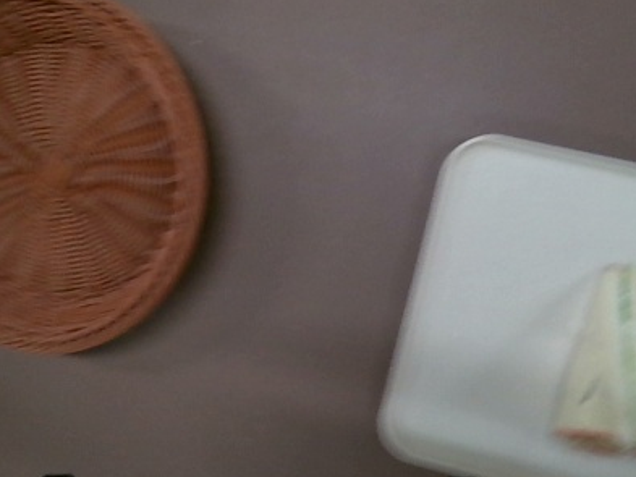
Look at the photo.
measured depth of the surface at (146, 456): 55 cm
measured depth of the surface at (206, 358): 54 cm
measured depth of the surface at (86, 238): 54 cm
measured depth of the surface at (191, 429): 54 cm
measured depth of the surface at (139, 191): 52 cm
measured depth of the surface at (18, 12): 51 cm
